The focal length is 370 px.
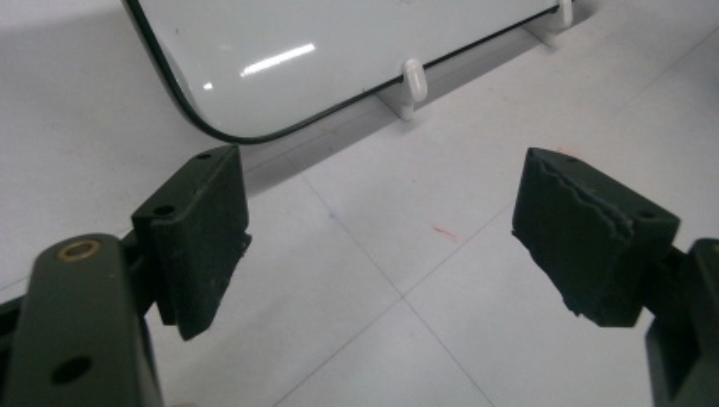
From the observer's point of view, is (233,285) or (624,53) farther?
(624,53)

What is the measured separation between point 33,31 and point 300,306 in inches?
8.15

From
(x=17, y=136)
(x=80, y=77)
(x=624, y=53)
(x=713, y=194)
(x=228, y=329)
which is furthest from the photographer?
(x=624, y=53)

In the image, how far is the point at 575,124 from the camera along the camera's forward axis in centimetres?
25.6

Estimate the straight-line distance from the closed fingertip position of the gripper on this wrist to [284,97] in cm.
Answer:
7.7

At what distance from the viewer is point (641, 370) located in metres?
0.170

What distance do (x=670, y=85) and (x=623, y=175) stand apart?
0.145 metres

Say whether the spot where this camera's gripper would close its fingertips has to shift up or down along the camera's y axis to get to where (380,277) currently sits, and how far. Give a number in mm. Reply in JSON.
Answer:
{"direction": "down", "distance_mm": 38}

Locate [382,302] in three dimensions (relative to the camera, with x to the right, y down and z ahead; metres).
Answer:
(0.010, 0.043, 0.161)

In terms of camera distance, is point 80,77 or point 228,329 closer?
point 228,329

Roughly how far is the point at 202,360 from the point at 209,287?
0.233ft

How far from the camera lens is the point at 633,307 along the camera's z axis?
0.079m

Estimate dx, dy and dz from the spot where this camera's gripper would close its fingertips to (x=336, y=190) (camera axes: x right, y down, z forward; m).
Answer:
(-0.016, -0.002, 0.079)

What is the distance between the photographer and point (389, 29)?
0.611 ft

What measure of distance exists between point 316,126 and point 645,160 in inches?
8.97

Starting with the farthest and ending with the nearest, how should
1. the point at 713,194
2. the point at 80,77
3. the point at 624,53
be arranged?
the point at 624,53 > the point at 713,194 > the point at 80,77

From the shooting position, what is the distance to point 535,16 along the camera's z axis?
10.37 inches

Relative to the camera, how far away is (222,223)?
0.090 meters

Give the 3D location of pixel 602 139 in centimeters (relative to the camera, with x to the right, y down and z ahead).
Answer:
(16.9, -4.5, 25.4)

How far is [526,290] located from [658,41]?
1.083 ft

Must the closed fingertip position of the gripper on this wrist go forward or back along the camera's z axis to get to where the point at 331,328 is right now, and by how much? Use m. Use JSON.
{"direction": "forward", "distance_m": 0.043}

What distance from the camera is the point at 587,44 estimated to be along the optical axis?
31.7 centimetres

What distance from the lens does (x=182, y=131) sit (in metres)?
0.184

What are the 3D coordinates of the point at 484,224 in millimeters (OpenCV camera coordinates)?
(66, 11, 194)

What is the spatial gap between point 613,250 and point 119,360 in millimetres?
89

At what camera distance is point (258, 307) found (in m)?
0.149

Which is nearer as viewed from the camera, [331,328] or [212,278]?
[212,278]
